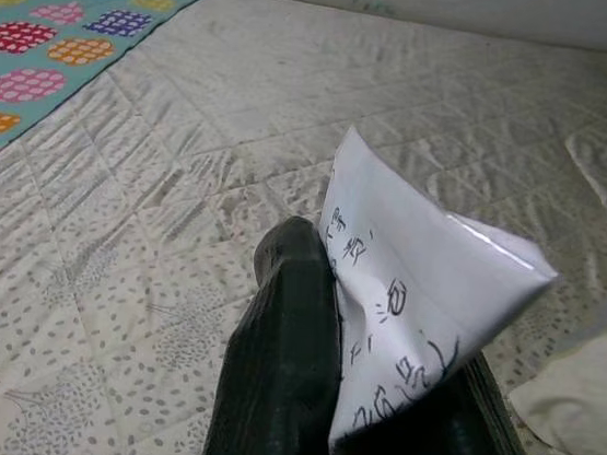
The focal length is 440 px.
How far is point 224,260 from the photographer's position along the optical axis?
1.797 ft

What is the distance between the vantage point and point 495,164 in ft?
2.542

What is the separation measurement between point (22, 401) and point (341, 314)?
448 mm

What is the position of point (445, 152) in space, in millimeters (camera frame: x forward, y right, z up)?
(782, 250, 132)

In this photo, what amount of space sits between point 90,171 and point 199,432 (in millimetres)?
430

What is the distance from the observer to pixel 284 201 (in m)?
0.641

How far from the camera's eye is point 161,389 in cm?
42.3

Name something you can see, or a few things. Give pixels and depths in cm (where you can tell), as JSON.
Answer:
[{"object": "mattress", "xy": [170, 213], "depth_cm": 60.0}, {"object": "folded paper", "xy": [420, 291]}]

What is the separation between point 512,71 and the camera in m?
1.078

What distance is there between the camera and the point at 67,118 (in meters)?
0.749

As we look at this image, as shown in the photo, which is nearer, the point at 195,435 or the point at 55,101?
the point at 195,435

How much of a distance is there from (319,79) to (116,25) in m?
0.518

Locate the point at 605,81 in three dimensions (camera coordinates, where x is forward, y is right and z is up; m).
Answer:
(1.086, 0.739, 0.357)

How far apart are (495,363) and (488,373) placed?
46.0 cm

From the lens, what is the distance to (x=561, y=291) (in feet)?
1.879

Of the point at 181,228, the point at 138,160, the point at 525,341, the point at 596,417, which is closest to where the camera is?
the point at 596,417

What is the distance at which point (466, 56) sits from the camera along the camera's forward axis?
1.128 metres

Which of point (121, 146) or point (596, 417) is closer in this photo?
point (596, 417)
